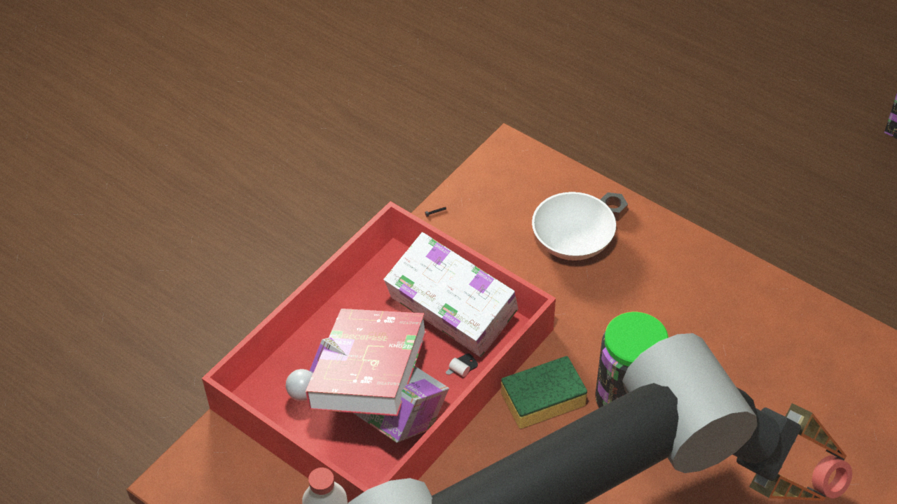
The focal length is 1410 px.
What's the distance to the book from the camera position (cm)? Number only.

186

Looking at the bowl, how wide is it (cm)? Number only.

12

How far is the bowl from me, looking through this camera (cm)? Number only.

215

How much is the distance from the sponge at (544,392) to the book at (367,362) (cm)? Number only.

25

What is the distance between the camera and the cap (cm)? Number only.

197

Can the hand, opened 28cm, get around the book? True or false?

true

